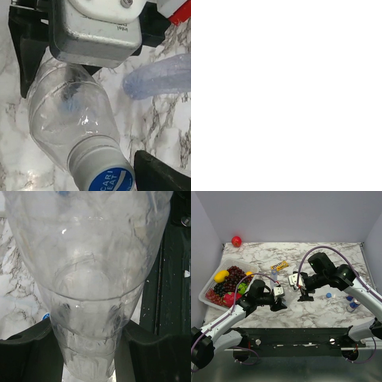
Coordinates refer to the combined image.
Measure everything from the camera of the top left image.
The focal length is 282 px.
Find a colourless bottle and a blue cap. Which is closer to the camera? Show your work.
Colourless bottle: at (68, 116), depth ≈ 17.4 cm
Blue cap: at (105, 184), depth ≈ 14.0 cm
Depths: 14.0 < 17.4
Closer: blue cap
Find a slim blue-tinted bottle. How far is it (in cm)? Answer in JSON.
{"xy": [182, 75], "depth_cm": 32.8}
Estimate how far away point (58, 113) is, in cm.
17.8
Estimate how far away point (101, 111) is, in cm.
17.4
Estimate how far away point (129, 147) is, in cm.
46.6
